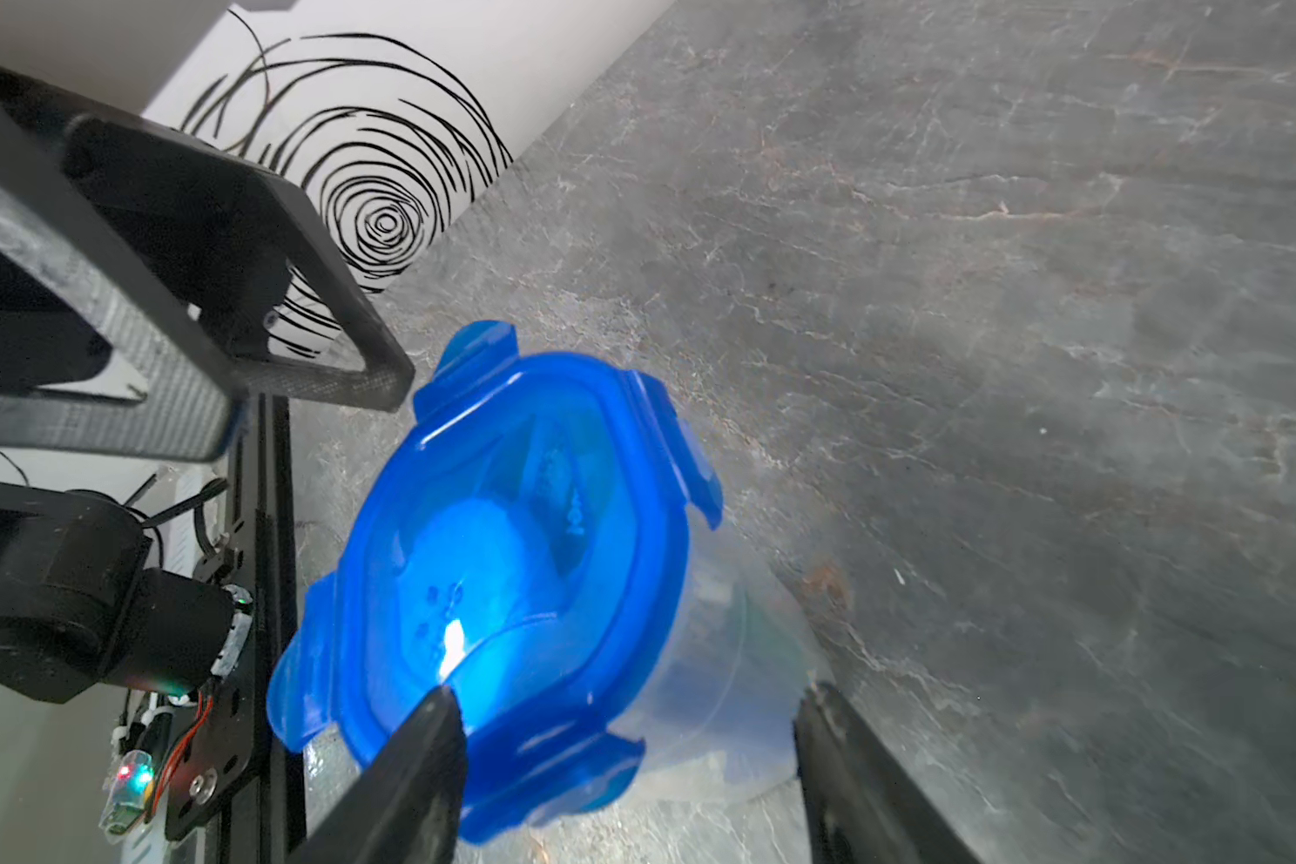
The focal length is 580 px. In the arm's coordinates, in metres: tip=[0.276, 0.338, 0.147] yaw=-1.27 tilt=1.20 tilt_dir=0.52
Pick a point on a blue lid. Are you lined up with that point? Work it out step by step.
Blue lid: pixel (507, 581)
Where the gripper would land, going straight down: (643, 716)
Gap right in the image: about -0.026 m
Gap up in the image: about 0.023 m
Image right, in the arm's axes = (cos(yaw), sin(yaw)) = (cos(-1.27), sin(-1.27)) = (0.296, -0.955)
Image up, in the arm's axes = (-sin(yaw), cos(yaw)) = (0.955, 0.296)
Move = gap right * image right + gap up * image up = -0.026 * (0.296, -0.955) + 0.023 * (0.955, 0.296) = (0.014, 0.032) m
Target = tip + move = (0.276, 0.338) + (0.014, 0.032) = (0.290, 0.370) m
Distance to move = sqrt(0.014^2 + 0.032^2) = 0.035 m
Lined up (within 0.02 m)? 0.035 >= 0.02, so no
